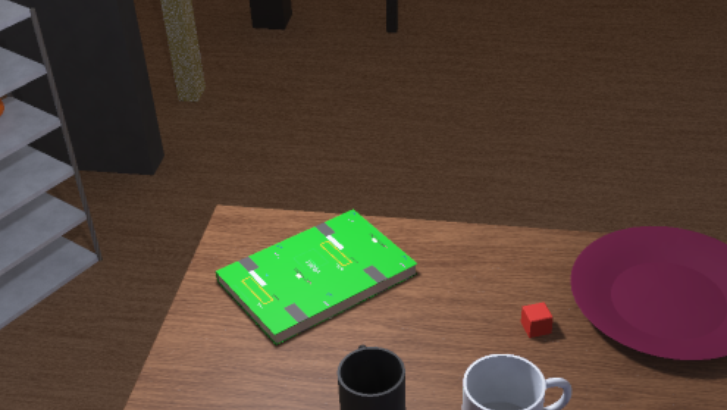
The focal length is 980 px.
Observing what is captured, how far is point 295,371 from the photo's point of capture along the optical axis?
1.182 metres

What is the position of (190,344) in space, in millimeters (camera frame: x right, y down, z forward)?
(-215, 173, 1225)

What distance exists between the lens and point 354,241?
1345 millimetres

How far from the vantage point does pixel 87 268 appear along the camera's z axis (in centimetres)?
266.7

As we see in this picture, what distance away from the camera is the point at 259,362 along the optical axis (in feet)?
3.925

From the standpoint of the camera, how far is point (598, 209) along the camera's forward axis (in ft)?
9.172

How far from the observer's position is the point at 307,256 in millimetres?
1324

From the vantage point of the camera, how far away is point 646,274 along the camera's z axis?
4.240 ft

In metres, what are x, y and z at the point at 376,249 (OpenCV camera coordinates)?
(0.018, 0.060, 1.331)

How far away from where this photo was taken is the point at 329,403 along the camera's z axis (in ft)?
3.736

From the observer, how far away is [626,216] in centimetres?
276.4
